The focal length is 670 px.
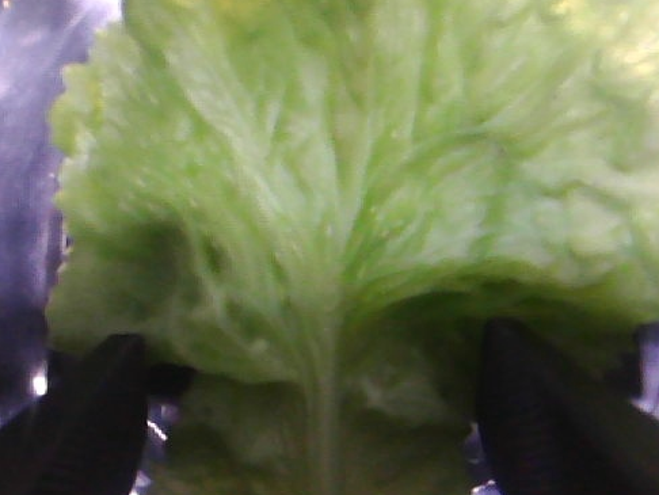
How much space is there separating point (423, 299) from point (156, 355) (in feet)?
0.15

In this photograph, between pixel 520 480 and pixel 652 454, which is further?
pixel 520 480

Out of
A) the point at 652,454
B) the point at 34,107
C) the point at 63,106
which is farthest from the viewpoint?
the point at 34,107

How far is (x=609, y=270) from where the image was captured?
0.344 ft

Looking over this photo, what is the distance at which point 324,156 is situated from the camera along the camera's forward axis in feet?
0.33

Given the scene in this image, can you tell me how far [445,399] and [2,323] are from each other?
80 millimetres

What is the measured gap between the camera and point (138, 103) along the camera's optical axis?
99 millimetres

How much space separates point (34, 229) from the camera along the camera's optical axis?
125mm

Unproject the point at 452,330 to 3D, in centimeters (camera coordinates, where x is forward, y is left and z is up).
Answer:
(11.1, -2.0, -1.3)

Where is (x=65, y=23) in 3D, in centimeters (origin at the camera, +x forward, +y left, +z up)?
(11.7, 4.7, 4.0)

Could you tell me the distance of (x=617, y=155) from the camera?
10.1cm

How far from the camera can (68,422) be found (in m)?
0.09

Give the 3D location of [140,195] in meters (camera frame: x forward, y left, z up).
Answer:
(0.103, 0.029, 0.008)

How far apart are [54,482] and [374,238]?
53 mm

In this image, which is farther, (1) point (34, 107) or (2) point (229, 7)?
(1) point (34, 107)

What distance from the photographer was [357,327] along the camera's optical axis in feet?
0.35

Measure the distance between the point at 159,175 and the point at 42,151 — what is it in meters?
0.04

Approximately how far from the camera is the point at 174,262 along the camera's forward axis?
0.348 ft

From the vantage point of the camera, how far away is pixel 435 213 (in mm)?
103

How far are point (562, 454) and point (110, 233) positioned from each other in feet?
0.23

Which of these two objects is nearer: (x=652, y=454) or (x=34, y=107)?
(x=652, y=454)

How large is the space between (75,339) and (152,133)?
0.128ft

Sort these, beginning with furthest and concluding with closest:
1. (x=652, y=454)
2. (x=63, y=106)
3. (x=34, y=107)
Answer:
1. (x=34, y=107)
2. (x=63, y=106)
3. (x=652, y=454)
